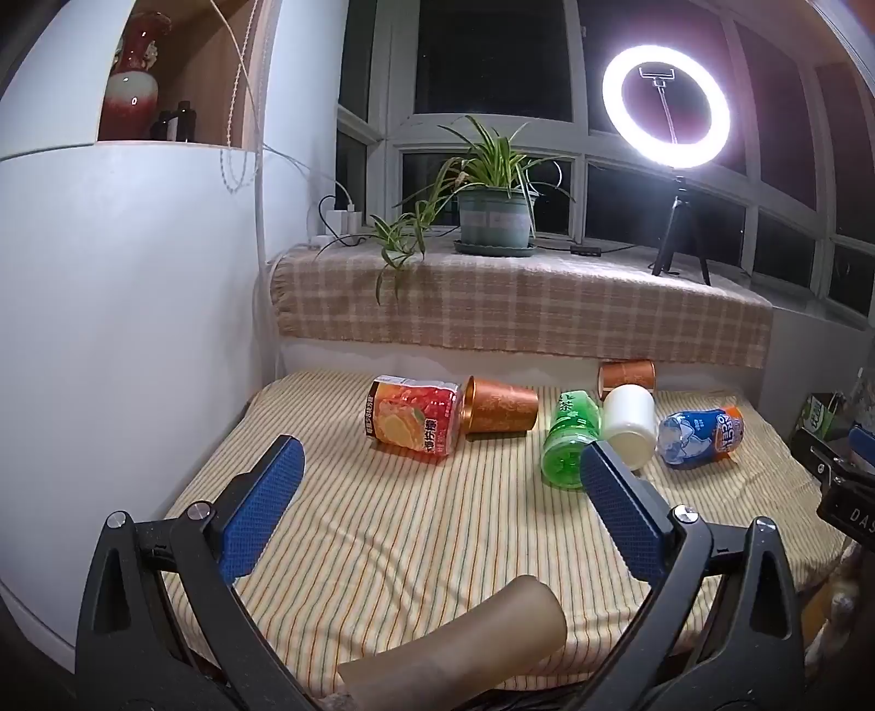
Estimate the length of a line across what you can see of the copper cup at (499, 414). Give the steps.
True size ~ 6.3 cm
Endpoints: (498, 434), (501, 383)
Size in pixels = sqrt((501 - 498)**2 + (434 - 383)**2) = 51 px
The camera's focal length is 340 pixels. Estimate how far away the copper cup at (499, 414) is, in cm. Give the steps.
Depth = focal length * true size / size in pixels = 340 * 6.3 / 51 = 42.0 cm
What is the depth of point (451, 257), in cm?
50.6
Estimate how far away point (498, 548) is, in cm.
25.5
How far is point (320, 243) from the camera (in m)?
0.644
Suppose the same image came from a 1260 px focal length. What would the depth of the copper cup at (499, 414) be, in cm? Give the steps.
Depth = focal length * true size / size in pixels = 1260 * 6.3 / 51 = 155.6 cm
